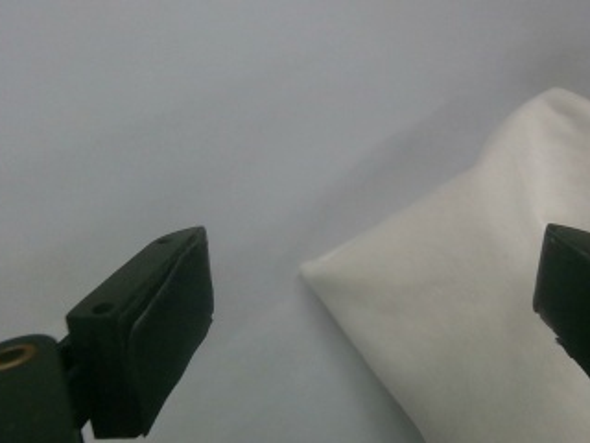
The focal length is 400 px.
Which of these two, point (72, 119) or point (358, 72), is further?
point (358, 72)

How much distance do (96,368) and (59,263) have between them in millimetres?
124

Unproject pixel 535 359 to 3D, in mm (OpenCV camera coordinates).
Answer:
(106, 60, 165)

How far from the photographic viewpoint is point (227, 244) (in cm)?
18.4

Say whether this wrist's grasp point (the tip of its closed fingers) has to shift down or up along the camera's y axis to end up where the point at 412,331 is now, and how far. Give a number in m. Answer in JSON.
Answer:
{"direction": "down", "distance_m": 0.041}

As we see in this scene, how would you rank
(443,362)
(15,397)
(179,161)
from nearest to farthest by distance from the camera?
(15,397) < (443,362) < (179,161)

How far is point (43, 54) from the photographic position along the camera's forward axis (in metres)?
0.22

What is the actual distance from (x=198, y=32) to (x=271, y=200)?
11.9 cm

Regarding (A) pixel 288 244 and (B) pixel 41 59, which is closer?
(A) pixel 288 244

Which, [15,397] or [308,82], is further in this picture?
[308,82]

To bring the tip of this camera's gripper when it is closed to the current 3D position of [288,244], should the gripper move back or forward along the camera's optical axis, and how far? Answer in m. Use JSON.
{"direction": "forward", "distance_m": 0.075}

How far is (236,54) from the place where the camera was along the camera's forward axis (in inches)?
9.33

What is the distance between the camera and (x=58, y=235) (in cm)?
17.8

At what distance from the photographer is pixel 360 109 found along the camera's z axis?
23.0 centimetres

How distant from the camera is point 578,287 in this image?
0.238ft

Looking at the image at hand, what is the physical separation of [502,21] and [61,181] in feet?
1.02

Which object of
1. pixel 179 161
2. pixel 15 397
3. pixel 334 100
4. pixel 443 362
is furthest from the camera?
pixel 334 100

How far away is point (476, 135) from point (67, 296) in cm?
22.6

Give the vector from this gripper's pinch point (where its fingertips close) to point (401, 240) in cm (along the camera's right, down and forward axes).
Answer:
(3.1, 0.2, 7.7)

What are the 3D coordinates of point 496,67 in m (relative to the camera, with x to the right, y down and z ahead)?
(0.140, -0.107, 0.264)

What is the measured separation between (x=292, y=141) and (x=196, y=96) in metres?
0.06

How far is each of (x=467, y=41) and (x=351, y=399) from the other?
0.25 metres

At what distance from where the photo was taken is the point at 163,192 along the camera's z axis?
0.629 feet

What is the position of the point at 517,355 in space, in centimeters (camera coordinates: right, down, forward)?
(9.8, 5.9, 16.7)

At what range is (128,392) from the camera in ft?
0.22

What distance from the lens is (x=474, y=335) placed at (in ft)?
0.56

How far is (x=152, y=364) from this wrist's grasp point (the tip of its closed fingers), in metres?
0.06
